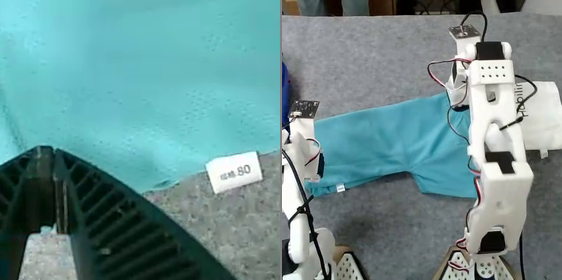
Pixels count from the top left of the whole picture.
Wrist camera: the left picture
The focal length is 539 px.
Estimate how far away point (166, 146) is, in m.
0.152
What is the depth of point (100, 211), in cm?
10.1
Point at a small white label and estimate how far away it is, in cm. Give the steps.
Position in the image: (234, 173)
Endpoints: (208, 178), (259, 163)
Apparent size = √((259 - 208)² + (178 - 163)²) = 53 px
Physical size ≈ 1.5 cm
Depth = focal length × physical size / apparent size = 539 × 1.5 / 53 = 15.3 cm
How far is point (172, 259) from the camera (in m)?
0.088
